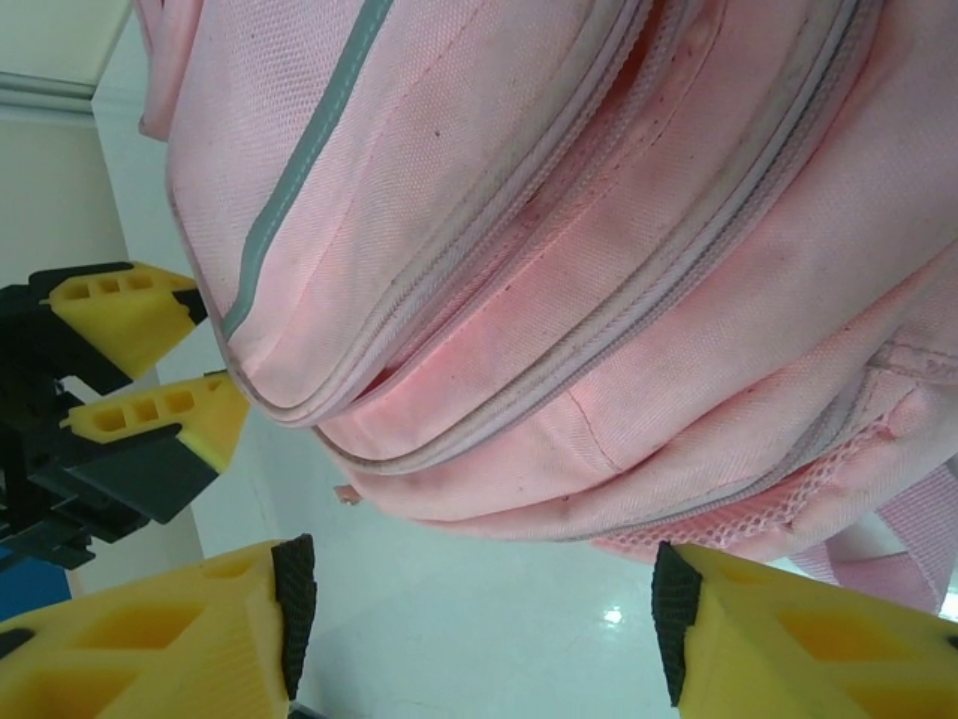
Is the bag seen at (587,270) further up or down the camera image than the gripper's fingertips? up
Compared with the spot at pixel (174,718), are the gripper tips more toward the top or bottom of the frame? top
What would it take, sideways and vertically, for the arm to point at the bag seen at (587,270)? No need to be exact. right 3 cm, up 3 cm
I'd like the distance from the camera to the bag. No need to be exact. 14 cm
